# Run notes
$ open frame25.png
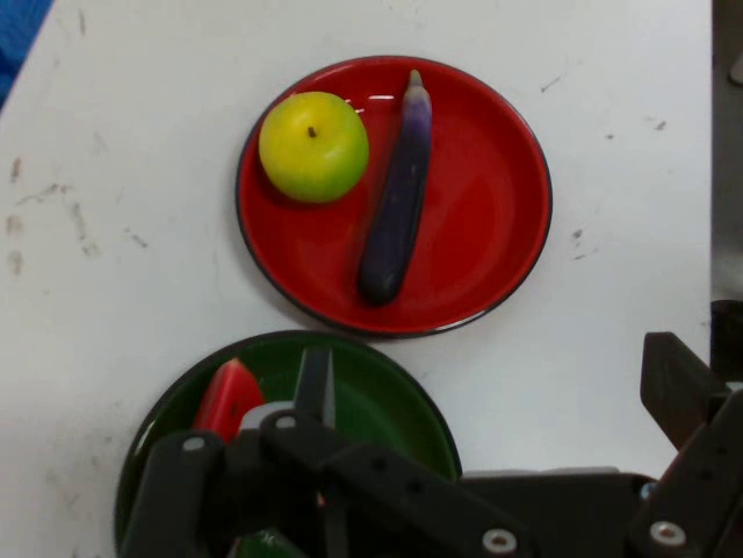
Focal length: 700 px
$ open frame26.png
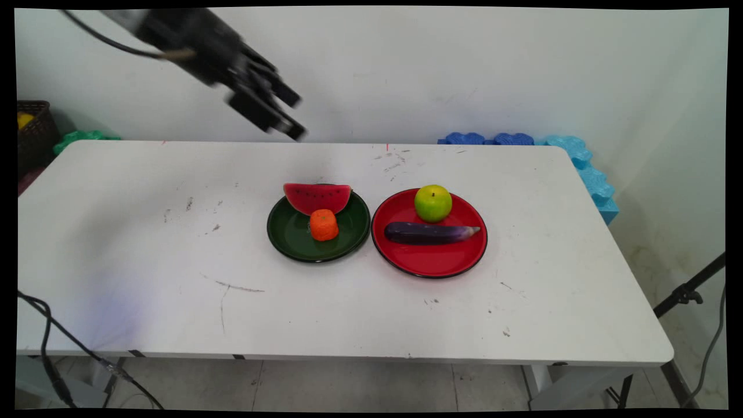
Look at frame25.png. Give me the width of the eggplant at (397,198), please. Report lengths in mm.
30 millimeters.

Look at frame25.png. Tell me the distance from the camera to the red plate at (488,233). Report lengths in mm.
538 millimeters.

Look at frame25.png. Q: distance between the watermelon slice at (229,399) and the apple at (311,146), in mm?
194 millimeters.

